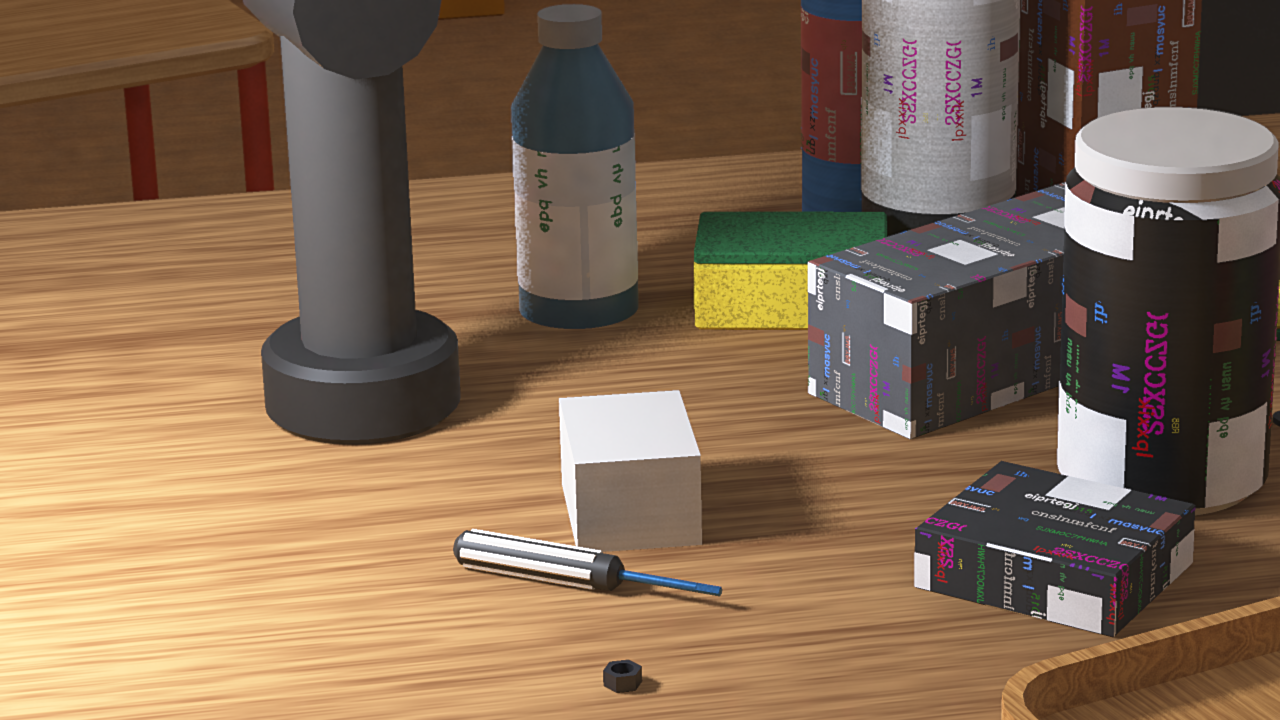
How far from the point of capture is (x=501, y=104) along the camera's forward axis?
4357 millimetres

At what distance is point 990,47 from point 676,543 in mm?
348

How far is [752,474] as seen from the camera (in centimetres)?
135.4

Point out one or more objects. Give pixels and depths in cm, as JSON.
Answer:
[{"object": "bottle", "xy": [574, 179], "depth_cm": 148.5}, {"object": "jar", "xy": [1170, 305], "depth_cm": 126.4}]

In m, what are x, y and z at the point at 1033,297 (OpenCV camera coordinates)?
(0.175, -0.028, 1.406)

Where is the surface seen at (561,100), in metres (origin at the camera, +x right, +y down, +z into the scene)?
(-0.037, -0.121, 1.476)

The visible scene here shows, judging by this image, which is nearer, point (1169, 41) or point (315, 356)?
point (315, 356)

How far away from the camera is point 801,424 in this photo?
55.20 inches

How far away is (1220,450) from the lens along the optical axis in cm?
129.1

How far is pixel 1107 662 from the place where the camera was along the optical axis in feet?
3.774

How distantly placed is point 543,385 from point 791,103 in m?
2.914

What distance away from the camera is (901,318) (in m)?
1.366

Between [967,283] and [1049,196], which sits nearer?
[967,283]

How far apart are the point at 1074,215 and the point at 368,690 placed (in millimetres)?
347

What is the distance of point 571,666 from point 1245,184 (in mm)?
329

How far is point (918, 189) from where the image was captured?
60.29 inches

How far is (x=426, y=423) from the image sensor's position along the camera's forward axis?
4.587 feet

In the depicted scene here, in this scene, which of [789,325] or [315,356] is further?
[789,325]
